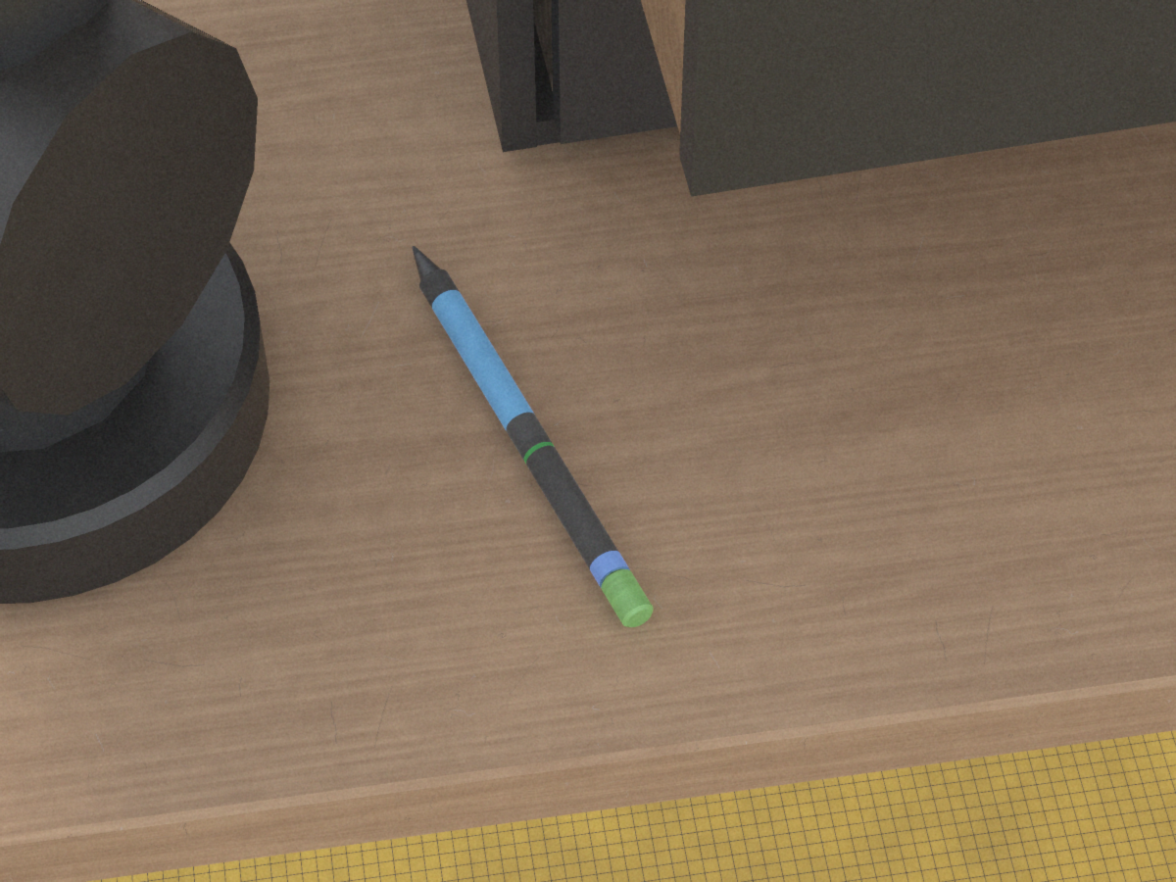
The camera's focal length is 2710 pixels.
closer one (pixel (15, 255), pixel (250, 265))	pixel (15, 255)
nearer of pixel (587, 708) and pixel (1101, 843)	pixel (587, 708)
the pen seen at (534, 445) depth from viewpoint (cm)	76.4
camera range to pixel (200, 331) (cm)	75.5
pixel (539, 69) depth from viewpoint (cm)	84.5
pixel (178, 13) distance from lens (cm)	87.4
